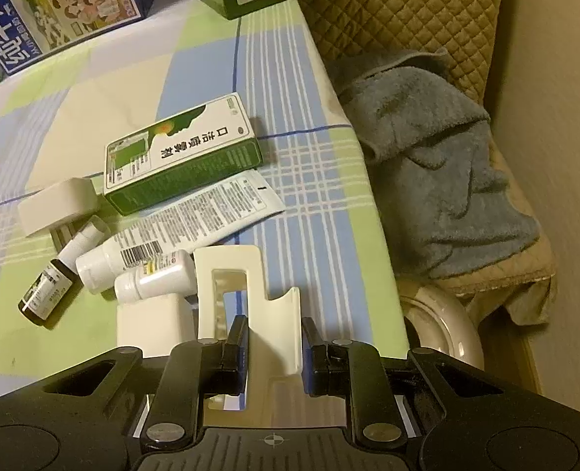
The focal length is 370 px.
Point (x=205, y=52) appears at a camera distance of 36.0 centimetres.
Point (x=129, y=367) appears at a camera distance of 7.8 centimetres.
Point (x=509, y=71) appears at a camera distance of 65.5 centimetres.
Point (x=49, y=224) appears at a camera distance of 22.0 centimetres.
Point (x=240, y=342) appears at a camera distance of 10.9 centimetres.
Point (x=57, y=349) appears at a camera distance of 21.0 centimetres.
